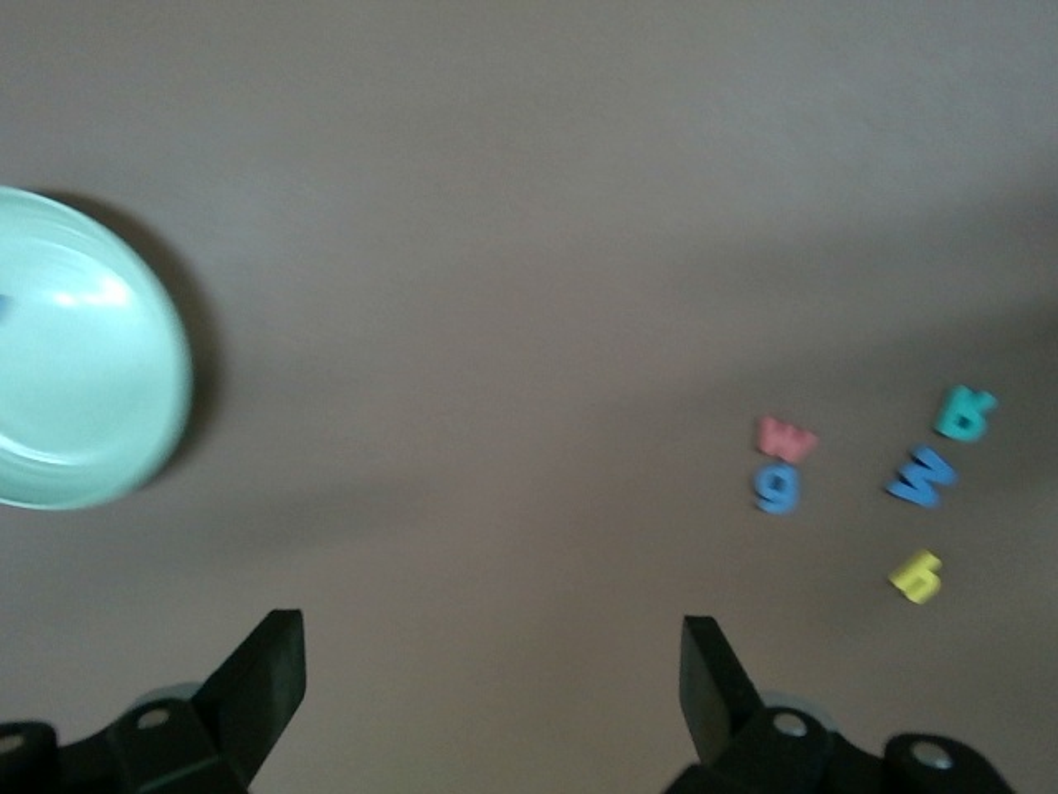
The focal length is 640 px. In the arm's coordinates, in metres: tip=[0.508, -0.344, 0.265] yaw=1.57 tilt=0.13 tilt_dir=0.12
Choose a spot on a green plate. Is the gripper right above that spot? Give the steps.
Green plate: pixel (83, 371)
Going straight down, the gripper lands at: (512, 410)
Gap right in the image ≈ -0.276 m
Gap up in the image ≈ 0.034 m
Image right, in the arm's axes = (cos(yaw), sin(yaw)) = (cos(1.57), sin(1.57)) = (0.001, 1.000)
Image up, in the arm's axes = (-sin(yaw), cos(yaw)) = (-1.000, 0.001)
Move = gap right · image right + gap up · image up = -0.276 · (0.001, 1.000) + 0.034 · (-1.000, 0.001) = (-0.034, -0.276) m
New position = tip + move = (0.508, -0.344) + (-0.034, -0.276) = (0.474, -0.620) m
Distance to move = √((-0.034)² + (-0.276)²) = 0.278 m
Lined up (within 0.02 m)? 0.278 ≥ 0.02, so no
